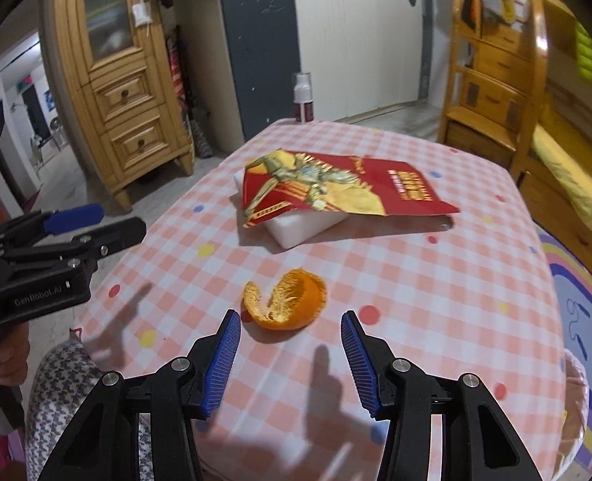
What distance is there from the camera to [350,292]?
0.167 m

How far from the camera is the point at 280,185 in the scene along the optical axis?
0.196 m

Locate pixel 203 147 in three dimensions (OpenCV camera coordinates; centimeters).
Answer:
(-51.0, -52.5, 124.2)

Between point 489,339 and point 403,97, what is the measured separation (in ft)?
7.336

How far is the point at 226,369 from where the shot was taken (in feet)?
0.294

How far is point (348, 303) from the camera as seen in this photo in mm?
161

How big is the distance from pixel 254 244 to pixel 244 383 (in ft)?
0.374

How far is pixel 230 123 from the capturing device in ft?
3.504

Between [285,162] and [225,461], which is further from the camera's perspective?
[285,162]

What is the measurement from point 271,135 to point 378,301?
1.044ft

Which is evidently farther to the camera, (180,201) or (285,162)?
(180,201)

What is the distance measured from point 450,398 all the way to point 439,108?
2.778 m

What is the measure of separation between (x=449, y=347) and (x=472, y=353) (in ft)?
0.065

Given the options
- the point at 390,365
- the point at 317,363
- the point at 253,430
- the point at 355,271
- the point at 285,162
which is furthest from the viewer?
the point at 285,162

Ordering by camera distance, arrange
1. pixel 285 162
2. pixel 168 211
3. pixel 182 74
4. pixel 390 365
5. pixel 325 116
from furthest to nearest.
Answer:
pixel 325 116 > pixel 182 74 > pixel 168 211 > pixel 285 162 > pixel 390 365

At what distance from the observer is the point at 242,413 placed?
0.370 feet

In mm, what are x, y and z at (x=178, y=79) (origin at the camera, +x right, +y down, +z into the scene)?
(-610, -863, 999)

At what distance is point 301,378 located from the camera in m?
0.128

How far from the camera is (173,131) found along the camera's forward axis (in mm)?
951

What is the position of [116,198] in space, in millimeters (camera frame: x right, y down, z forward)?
(-822, -208, 915)

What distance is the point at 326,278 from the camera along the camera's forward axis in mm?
177

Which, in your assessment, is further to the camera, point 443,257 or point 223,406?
point 443,257

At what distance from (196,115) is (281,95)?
484 mm
